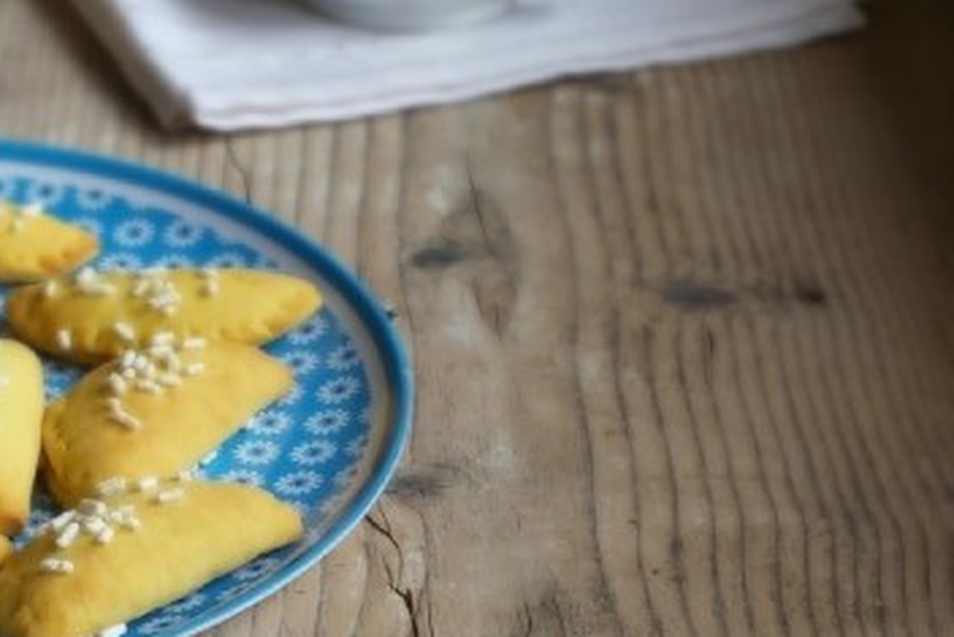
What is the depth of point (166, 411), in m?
1.056
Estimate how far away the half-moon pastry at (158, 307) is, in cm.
113.9
